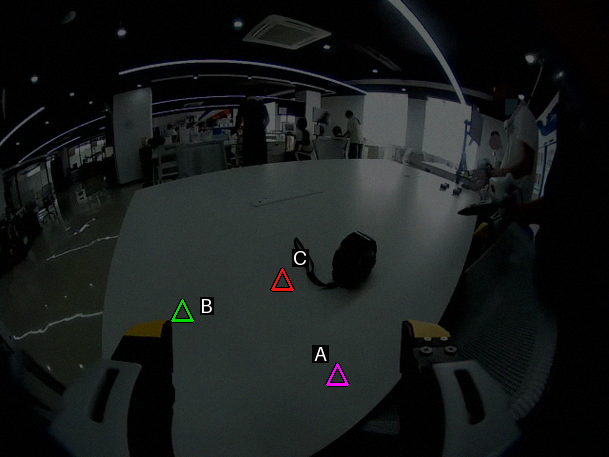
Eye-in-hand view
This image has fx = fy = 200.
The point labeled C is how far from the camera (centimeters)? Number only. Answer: 34.6
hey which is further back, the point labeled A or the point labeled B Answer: point labeled B
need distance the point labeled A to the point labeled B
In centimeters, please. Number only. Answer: 24.4
